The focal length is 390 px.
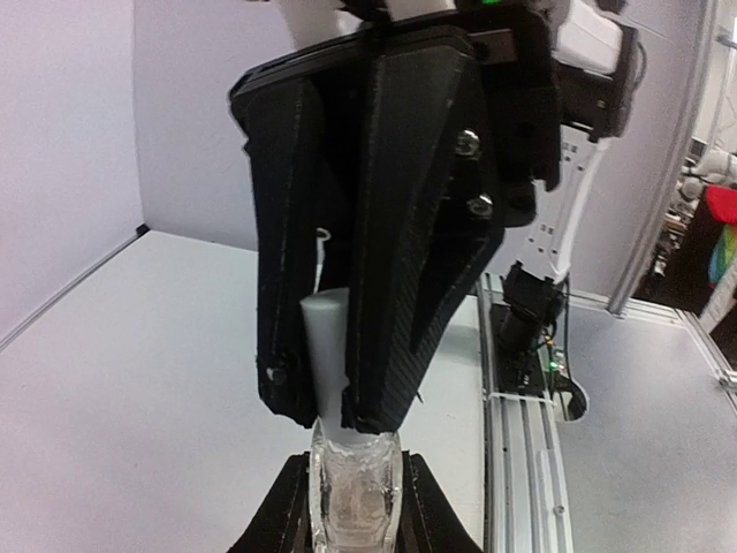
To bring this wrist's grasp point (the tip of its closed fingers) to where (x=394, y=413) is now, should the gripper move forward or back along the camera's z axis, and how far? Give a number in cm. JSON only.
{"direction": "back", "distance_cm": 2.5}

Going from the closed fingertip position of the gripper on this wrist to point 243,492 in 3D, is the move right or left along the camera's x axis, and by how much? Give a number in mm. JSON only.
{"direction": "left", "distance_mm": 117}

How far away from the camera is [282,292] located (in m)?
0.077

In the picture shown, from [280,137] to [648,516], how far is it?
1.774 ft

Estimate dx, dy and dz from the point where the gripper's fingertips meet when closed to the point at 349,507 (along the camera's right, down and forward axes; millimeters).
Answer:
(-2, -2, -21)

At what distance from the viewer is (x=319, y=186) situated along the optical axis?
0.351ft

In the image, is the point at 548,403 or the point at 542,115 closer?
the point at 542,115

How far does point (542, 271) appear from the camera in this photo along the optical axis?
0.459 meters

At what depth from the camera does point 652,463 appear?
1.250 ft

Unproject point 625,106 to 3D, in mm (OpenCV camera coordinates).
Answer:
(281, -171, 323)

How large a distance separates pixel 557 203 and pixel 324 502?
0.440m

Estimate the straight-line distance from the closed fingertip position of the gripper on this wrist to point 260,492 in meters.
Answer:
0.325

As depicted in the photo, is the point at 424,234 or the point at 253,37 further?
the point at 253,37

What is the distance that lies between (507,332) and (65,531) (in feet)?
2.018

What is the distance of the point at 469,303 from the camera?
2.241 feet

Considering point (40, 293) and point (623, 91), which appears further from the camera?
point (40, 293)

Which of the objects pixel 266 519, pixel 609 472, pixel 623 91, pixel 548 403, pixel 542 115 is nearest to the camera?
pixel 266 519

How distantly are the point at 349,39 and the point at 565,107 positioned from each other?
37.0 centimetres

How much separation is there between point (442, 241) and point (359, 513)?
0.231 feet

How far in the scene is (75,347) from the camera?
470 millimetres

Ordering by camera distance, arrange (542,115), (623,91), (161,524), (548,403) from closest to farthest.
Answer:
(542,115), (161,524), (623,91), (548,403)

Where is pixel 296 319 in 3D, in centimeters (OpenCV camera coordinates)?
(-1.3, 1.0, 7.9)

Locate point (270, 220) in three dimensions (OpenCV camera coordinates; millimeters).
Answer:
(-19, -10, 82)

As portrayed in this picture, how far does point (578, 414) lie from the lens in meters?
0.459

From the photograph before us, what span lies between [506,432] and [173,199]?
2.523ft

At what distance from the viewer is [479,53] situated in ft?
0.287

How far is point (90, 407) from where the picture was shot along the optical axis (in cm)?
39.2
